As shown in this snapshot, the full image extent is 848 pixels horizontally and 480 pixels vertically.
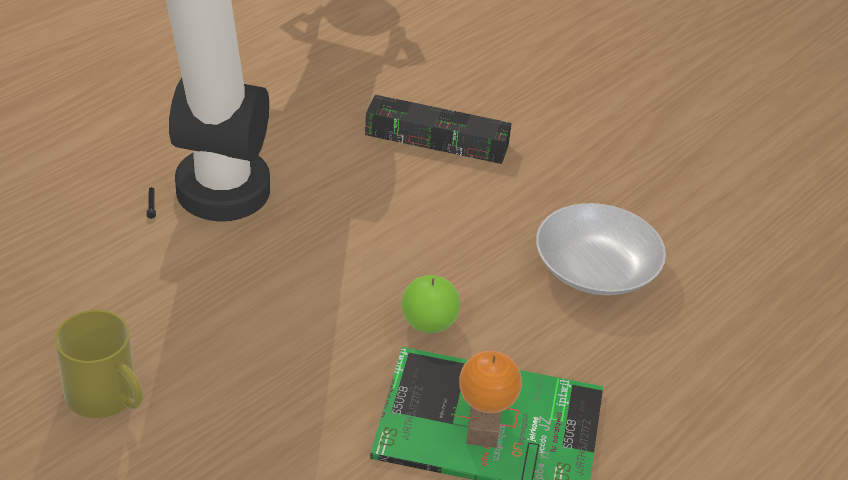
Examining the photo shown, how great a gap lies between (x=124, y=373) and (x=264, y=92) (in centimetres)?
44.0

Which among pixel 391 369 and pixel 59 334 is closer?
pixel 59 334

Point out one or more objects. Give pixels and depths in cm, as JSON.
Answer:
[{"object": "box", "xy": [438, 129], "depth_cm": 188.7}, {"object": "book", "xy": [527, 429], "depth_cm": 153.2}]

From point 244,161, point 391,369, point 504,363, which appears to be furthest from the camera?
point 244,161

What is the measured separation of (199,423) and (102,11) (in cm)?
86.1

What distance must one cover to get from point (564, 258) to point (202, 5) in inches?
22.66

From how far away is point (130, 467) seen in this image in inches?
57.77

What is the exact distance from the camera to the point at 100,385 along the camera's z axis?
1480mm

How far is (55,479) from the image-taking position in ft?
4.754

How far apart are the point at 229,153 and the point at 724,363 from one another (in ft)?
2.201

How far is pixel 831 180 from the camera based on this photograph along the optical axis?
6.307 feet

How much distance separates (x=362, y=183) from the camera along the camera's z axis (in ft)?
6.063

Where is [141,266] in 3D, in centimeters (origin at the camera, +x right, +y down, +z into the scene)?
(-35.7, 3.4, 169.9)

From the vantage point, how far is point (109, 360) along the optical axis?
146.2 cm

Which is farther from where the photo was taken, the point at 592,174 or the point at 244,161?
the point at 592,174

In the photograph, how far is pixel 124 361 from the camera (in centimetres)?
148.5

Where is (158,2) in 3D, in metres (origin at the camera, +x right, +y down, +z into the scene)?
(-0.424, -0.379, 2.145)

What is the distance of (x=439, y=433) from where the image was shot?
1519 millimetres
